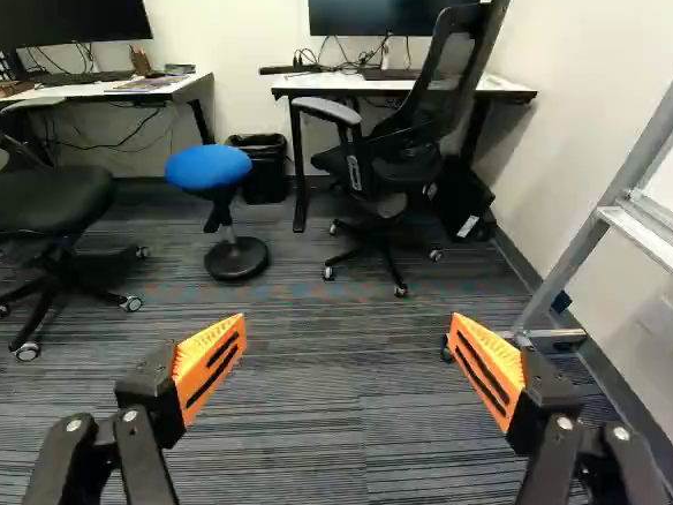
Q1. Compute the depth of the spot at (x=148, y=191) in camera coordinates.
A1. The depth at the spot at (x=148, y=191) is 6.7 feet.

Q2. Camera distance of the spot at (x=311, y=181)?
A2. The image puts the spot at (x=311, y=181) at a depth of 6.9 feet.

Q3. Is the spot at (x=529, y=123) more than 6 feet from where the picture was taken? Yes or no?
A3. No

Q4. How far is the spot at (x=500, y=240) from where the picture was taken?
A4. The spot at (x=500, y=240) sits 5.2 feet from the camera.

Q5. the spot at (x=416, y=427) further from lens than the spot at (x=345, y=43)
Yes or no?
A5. No

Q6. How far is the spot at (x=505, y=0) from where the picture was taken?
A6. Looking through the camera, the spot at (x=505, y=0) is about 2.4 feet away.

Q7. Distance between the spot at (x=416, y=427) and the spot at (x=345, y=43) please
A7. Taking depth into account, the spot at (x=416, y=427) and the spot at (x=345, y=43) are 6.2 feet apart.

